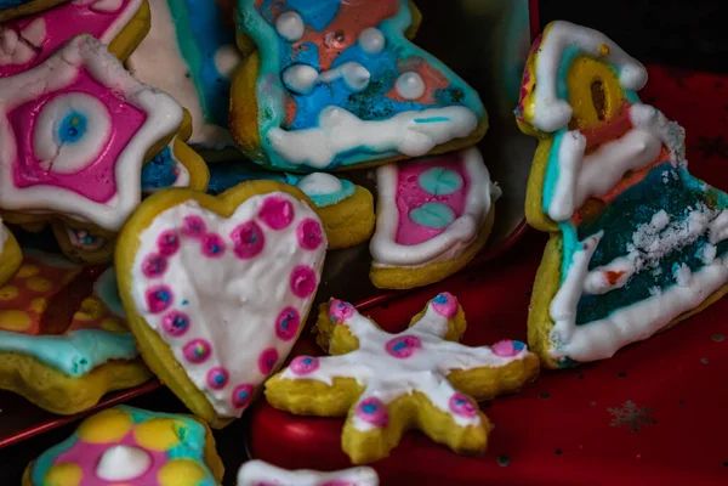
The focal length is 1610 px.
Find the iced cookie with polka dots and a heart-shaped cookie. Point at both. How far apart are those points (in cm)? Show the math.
Iced cookie with polka dots: pixel (402, 378), depth ≈ 44.5 cm
Heart-shaped cookie: pixel (220, 288), depth ≈ 45.1 cm
Offset in the image plane ≈ 5.7 cm
Depth offset = 45.1 − 44.5 = 0.6 cm
Distance = √(offset in the image plane² + depth offset²) = √(5.7² + 0.6²) = 5.7 cm
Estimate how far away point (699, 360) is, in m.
0.483
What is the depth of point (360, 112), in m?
0.506
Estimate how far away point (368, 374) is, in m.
0.446
